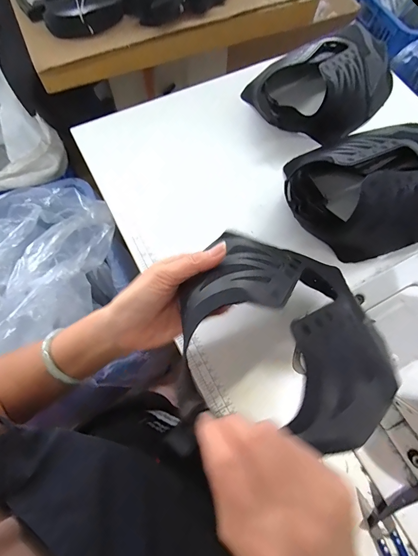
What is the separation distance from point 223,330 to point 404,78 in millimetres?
956

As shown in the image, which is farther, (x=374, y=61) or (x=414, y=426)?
(x=374, y=61)

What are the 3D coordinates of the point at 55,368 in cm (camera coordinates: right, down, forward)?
(-14.9, 8.8, 30.1)

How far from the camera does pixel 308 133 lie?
47.6 cm

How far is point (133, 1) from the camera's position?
52.0cm

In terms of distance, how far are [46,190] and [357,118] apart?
575mm

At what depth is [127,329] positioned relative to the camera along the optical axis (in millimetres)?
262

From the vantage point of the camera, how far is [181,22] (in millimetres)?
535

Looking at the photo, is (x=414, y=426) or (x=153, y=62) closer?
(x=414, y=426)

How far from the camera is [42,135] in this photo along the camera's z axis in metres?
0.641

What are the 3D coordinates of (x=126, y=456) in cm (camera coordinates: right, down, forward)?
(-7.1, 15.5, 26.9)

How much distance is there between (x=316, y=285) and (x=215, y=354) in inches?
5.83

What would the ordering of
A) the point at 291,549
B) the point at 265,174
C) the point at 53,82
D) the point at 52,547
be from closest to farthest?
the point at 291,549
the point at 52,547
the point at 265,174
the point at 53,82

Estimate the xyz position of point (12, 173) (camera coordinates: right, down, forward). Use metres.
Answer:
(-0.403, -0.215, 0.635)

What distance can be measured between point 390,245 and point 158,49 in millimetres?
505

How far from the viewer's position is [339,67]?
447 millimetres

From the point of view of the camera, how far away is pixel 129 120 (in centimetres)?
46.7

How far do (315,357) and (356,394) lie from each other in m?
0.047

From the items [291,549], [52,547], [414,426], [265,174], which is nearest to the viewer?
[291,549]

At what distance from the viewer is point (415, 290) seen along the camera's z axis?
0.373 metres

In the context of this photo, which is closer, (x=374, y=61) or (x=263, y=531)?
(x=263, y=531)

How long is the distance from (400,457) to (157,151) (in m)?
0.492

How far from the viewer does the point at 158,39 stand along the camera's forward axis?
534 mm
